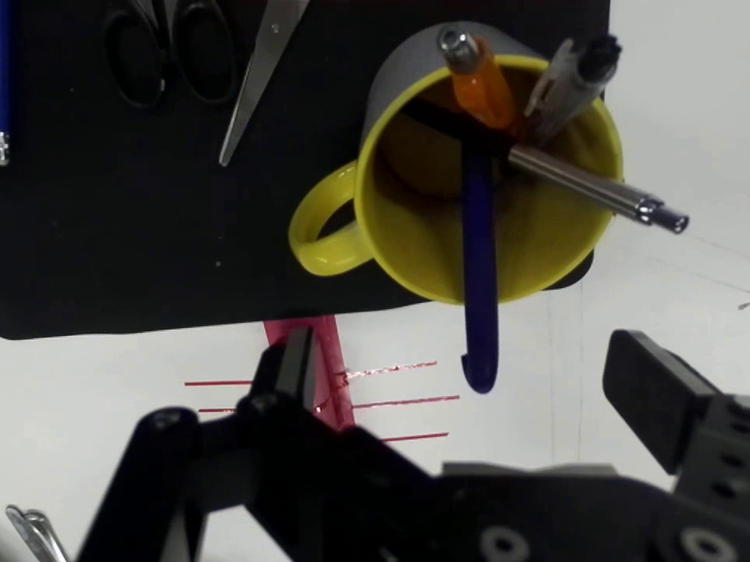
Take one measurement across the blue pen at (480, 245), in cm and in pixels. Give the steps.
Actual size ≈ 8.7 cm
Endpoints: (480, 149), (480, 393)
Apparent size = 393 − 149 = 244 px
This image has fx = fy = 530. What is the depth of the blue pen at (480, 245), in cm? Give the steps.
Distance from the camera = focal length × actual size ÷ apparent size = 530 × 8.7 ÷ 244 = 18.9 cm
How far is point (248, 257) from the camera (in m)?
0.295
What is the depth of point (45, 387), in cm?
36.9
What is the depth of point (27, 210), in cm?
29.3
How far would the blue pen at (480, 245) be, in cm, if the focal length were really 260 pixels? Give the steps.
Distance from the camera = focal length × actual size ÷ apparent size = 260 × 8.7 ÷ 244 = 9.3 cm
